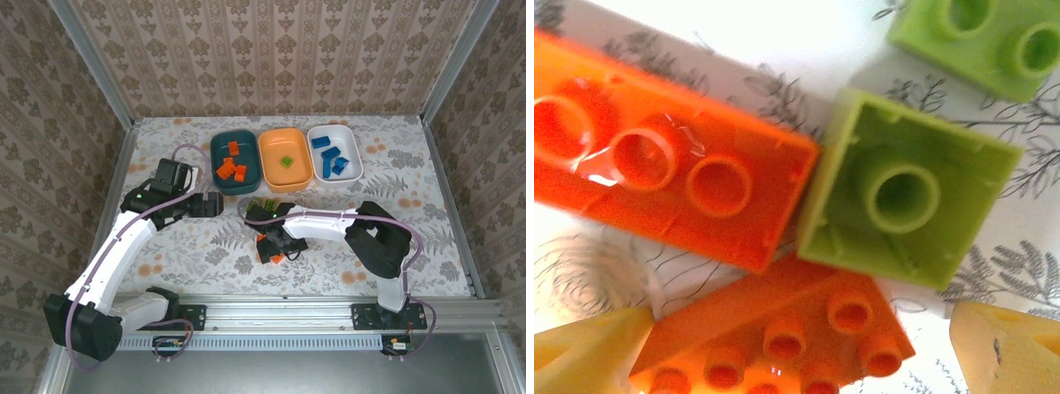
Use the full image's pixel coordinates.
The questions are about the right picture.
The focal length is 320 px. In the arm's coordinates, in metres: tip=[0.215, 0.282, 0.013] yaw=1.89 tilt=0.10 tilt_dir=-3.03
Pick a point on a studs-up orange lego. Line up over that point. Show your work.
Studs-up orange lego: at (781, 329)
Spot straight below the gripper: (803, 319)
Error right in the picture ~ -0.006 m
Error up in the picture ~ 0.014 m (measured in the arm's xy plane; from this camera angle, the point appears below the landing spot)
Picture right, in the arm's axes = (cos(yaw), sin(yaw)) = (cos(1.89), sin(1.89)) = (-0.314, 0.949)
Picture up, in the arm's axes = (-sin(yaw), cos(yaw)) = (-0.949, -0.314)
Move = error right * picture right + error up * picture up = -0.006 * (-0.314, 0.949) + 0.014 * (-0.949, -0.314) = (-0.011, -0.010) m
Goal = tip + move = (0.215, 0.282) + (-0.011, -0.010) = (0.204, 0.272) m
Length of the move = sqrt((-0.011)**2 + (-0.010)**2) = 0.015 m
Lined up already (within 0.02 m)? 0.015 < 0.02, so yes
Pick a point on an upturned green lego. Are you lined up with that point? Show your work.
Upturned green lego: at (908, 193)
Spot straight below the gripper: (803, 319)
Error right in the picture ~ 0.021 m
Error up in the picture ~ 0.044 m
Picture right, in the arm's axes = (cos(yaw), sin(yaw)) = (cos(1.89), sin(1.89)) = (-0.314, 0.949)
Picture up, in the arm's axes = (-sin(yaw), cos(yaw)) = (-0.949, -0.314)
Move = error right * picture right + error up * picture up = 0.021 * (-0.314, 0.949) + 0.044 * (-0.949, -0.314) = (-0.048, 0.006) m
Goal = tip + move = (0.215, 0.282) + (-0.048, 0.006) = (0.167, 0.288) m
Length of the move = sqrt((-0.048)**2 + 0.006**2) = 0.048 m
Lined up (within 0.02 m)? 0.048 >= 0.02, so no
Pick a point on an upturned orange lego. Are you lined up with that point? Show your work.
Upturned orange lego: at (658, 164)
Spot straight below the gripper: (803, 319)
Error right in the picture ~ -0.031 m
Error up in the picture ~ 0.049 m
Picture right, in the arm's axes = (cos(yaw), sin(yaw)) = (cos(1.89), sin(1.89)) = (-0.314, 0.949)
Picture up, in the arm's axes = (-sin(yaw), cos(yaw)) = (-0.949, -0.314)
Move = error right * picture right + error up * picture up = -0.031 * (-0.314, 0.949) + 0.049 * (-0.949, -0.314) = (-0.037, -0.045) m
Goal = tip + move = (0.215, 0.282) + (-0.037, -0.045) = (0.178, 0.237) m
Length of the move = sqrt((-0.037)**2 + (-0.045)**2) = 0.058 m
Lined up (within 0.02 m)? 0.058 >= 0.02, so no
